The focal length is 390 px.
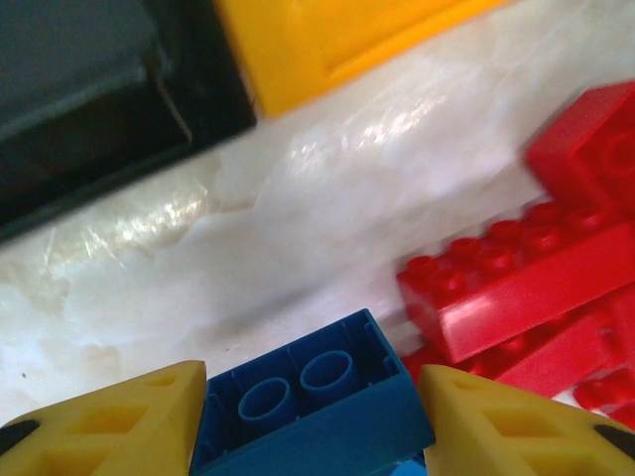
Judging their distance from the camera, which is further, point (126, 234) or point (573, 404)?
point (573, 404)

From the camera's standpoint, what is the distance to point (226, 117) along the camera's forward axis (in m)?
0.08

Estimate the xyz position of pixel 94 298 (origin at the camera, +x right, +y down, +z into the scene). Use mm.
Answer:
(-68, 18, 121)

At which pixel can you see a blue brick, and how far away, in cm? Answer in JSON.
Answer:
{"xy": [317, 392], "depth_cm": 8.7}

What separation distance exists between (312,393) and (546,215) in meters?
0.10

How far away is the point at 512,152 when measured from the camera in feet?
0.44

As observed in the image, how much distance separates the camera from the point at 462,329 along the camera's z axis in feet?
0.36

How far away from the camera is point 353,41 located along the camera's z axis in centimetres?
8.2

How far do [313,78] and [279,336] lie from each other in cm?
8.5

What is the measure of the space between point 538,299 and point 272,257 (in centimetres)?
8.1

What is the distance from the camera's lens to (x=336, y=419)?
0.271ft

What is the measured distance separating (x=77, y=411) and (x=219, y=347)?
0.07m

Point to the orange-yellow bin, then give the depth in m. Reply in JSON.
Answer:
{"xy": [327, 41], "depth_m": 0.079}

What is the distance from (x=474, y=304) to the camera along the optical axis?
0.11m

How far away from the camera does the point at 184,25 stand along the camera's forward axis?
0.06 metres

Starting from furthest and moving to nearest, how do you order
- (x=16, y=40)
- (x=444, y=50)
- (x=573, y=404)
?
(x=573, y=404)
(x=444, y=50)
(x=16, y=40)

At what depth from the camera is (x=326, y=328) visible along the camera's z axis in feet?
0.35

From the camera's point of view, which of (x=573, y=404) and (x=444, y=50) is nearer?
(x=444, y=50)

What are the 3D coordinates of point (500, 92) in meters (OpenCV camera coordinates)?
(0.064, -0.050, 0.130)
